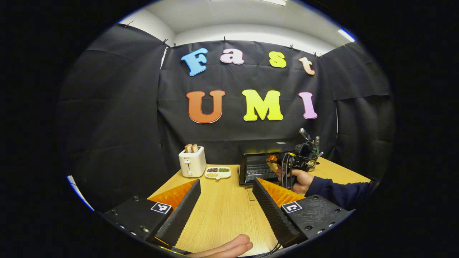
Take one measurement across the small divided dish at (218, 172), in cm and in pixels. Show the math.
Physical size ≈ 14.9 cm
Edges: (204, 173), (231, 172)
Size in the image = √((231 - 204)² + (173 - 172)²) = 27 px
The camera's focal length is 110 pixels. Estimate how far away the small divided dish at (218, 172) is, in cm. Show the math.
Distance = focal length × physical size / size in the image = 110 × 14.9 / 27 = 60.7 cm
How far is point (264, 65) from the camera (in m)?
0.82
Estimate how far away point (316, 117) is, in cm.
81.7
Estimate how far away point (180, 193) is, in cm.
10.2
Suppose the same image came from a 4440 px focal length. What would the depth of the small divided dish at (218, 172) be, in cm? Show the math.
Distance = focal length × physical size / size in the image = 4440 × 14.9 / 27 = 2450.2 cm
